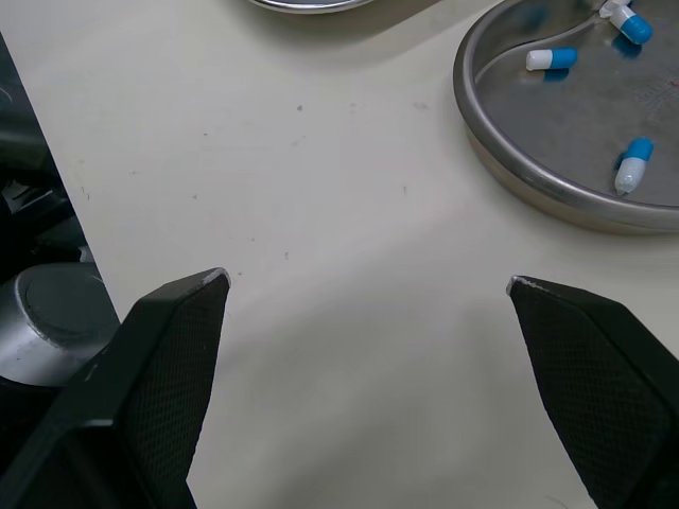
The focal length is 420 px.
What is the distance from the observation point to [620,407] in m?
0.063

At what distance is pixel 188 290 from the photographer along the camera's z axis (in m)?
0.079

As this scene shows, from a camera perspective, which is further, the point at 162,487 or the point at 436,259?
the point at 436,259

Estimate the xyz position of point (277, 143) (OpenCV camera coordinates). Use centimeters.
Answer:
(-2.7, -4.8, 17.6)

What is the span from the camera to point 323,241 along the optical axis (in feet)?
0.510

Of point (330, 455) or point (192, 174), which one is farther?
point (192, 174)

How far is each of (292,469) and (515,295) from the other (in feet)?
0.255

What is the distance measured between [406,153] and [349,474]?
118 mm

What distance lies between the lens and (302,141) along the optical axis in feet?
0.573

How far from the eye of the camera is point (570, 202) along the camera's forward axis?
12.3 cm

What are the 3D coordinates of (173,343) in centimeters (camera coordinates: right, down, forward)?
(-2.7, 1.4, 6.7)

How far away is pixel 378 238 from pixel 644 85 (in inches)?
5.12

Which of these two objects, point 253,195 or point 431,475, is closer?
point 431,475

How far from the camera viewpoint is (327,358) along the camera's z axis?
0.134 metres

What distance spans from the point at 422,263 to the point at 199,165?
0.336 feet

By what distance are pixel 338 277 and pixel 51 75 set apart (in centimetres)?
18.5

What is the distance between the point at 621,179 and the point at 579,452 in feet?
0.360

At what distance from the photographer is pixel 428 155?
0.166m

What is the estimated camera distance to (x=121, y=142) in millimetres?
186

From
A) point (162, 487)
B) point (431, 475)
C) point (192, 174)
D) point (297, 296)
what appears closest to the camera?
point (162, 487)

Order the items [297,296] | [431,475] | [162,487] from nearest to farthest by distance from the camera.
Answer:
[162,487]
[431,475]
[297,296]

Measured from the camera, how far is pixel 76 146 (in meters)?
0.188

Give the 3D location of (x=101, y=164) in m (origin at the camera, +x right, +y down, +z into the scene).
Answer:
(-0.106, -0.041, 0.182)
